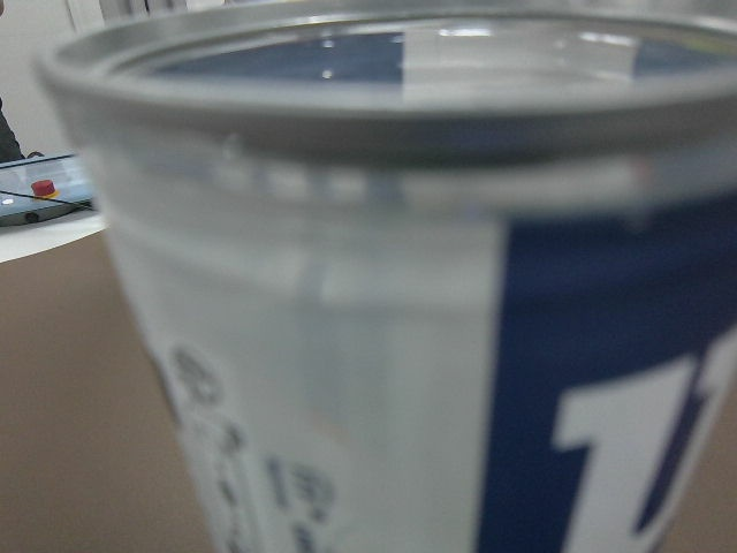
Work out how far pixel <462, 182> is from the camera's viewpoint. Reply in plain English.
Judging by eye, pixel <462, 182> is 14.4cm from the camera.
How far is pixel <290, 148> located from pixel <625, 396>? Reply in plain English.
The direct distance between pixel <290, 148> and pixel <625, 396> works out to 11.7cm.
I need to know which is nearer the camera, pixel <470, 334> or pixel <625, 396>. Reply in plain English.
In this photo, of pixel <470, 334> and pixel <625, 396>, the one closer to the camera is pixel <470, 334>.
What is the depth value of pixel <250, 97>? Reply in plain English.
Pixel <250, 97> sits 15.1cm from the camera.
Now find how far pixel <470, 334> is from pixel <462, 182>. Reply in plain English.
In the real scene, pixel <462, 182> and pixel <470, 334> are separated by 4.3cm, point to point.
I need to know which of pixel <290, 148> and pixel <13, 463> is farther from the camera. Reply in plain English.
Of the two, pixel <290, 148> and pixel <13, 463>, the farther is pixel <13, 463>.
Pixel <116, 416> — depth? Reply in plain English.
The camera is separated from pixel <116, 416> by 30.2cm.
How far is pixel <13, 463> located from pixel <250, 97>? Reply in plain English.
Measured in 3D, the distance from pixel <13, 463> to pixel <250, 97> is 24.6cm.
